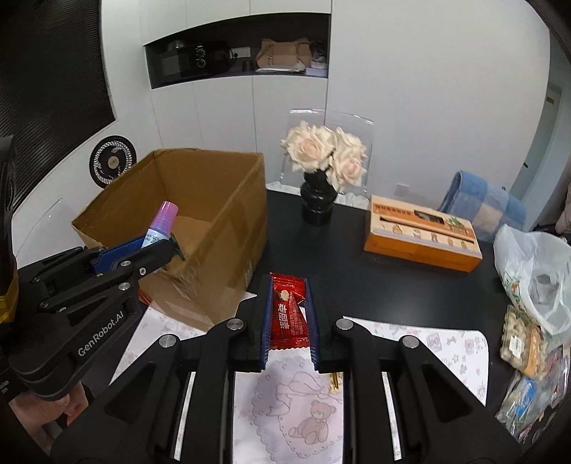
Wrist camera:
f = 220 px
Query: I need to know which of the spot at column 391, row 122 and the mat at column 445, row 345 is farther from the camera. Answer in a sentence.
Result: Comparing the mat at column 445, row 345 and the spot at column 391, row 122, the more distant object is the spot at column 391, row 122.
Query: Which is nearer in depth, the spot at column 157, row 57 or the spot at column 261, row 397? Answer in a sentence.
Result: Measured from the camera, the closer of the spot at column 157, row 57 and the spot at column 261, row 397 is the spot at column 261, row 397.
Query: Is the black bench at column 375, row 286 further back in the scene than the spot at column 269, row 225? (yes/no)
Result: No
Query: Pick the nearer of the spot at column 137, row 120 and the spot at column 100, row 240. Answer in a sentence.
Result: Depth-wise, of the spot at column 137, row 120 and the spot at column 100, row 240, the nearer is the spot at column 100, row 240.
